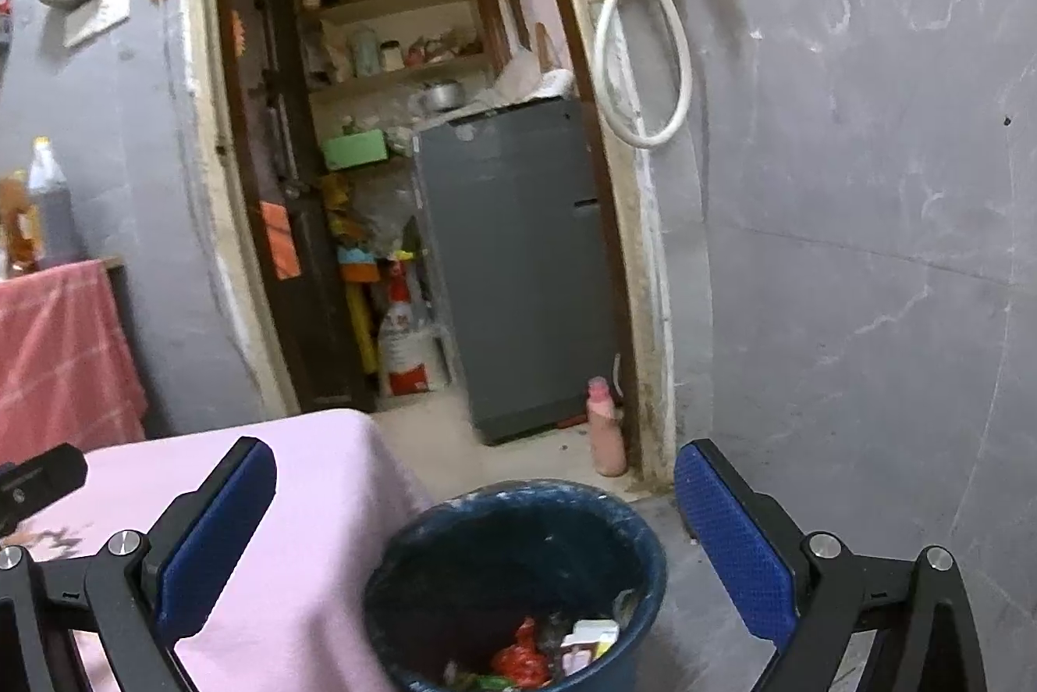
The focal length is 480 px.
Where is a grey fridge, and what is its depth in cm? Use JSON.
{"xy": [514, 262], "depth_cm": 117.3}
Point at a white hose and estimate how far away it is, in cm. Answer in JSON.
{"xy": [623, 125], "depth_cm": 65.5}
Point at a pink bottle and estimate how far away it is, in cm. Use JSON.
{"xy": [601, 414], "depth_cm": 101.4}
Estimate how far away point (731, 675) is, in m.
0.46
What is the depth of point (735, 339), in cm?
75.3
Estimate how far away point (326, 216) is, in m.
1.56
